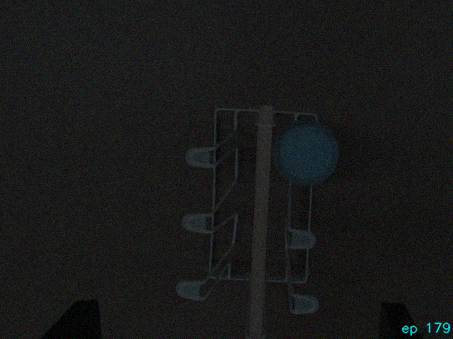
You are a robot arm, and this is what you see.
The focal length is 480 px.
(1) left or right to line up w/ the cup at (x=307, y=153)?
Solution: Right.
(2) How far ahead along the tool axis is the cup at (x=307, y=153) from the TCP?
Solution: Approx. 12.0in.
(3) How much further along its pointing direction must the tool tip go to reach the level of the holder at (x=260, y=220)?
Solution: Approx. 11.8in.
